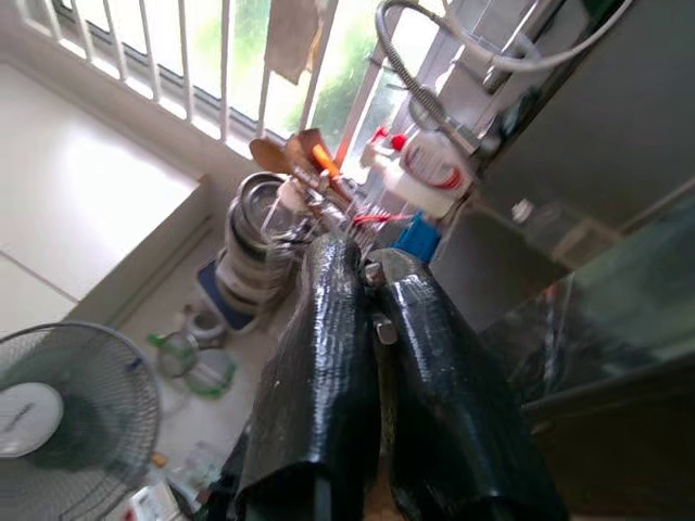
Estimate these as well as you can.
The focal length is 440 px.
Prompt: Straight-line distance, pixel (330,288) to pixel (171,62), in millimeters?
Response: Approximately 1159 mm.

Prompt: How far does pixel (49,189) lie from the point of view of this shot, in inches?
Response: I'd estimate 40.1 in.

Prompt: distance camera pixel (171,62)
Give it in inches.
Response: Roughly 41.1 in from the viewpoint.

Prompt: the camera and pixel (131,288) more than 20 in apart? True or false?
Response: true

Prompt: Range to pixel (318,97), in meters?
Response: 0.936 m from the camera.

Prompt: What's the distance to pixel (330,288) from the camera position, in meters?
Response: Maybe 0.072 m.

